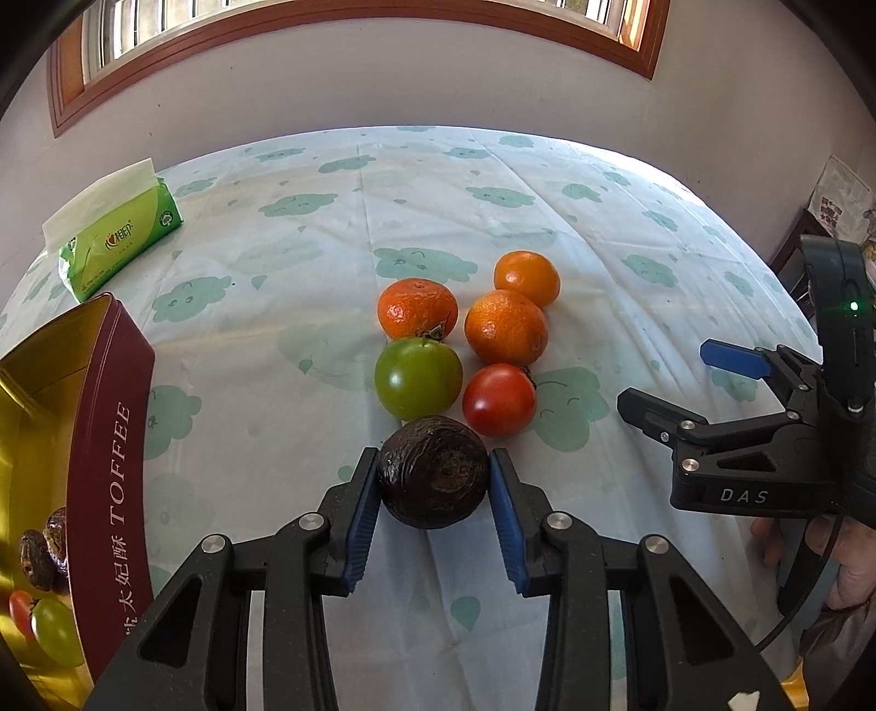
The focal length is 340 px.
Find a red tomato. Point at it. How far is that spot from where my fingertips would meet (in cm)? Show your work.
Where the fingertips would meet: at (435, 459), depth ≈ 13.1 cm
Red tomato: at (499, 400), depth ≈ 13.1 cm
Ahead = object depth − fingertip depth = 13.1 − 13.1 = 0.0 cm
Right of the fingertips ≈ 2.5 cm
Down from the fingertips ≈ -2.3 cm
Distance = √(ahead² + right² + down²) = √(0.0² + 2.5² + (-2.3)²) = 3.4 cm
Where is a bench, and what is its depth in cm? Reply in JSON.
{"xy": [548, 207], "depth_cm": 28.8}
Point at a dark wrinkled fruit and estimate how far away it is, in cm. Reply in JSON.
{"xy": [432, 472], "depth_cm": 10.3}
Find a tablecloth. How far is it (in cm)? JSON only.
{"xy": [306, 284], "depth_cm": 19.5}
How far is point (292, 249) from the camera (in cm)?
21.5
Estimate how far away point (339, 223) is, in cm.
23.8
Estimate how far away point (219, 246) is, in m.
0.22
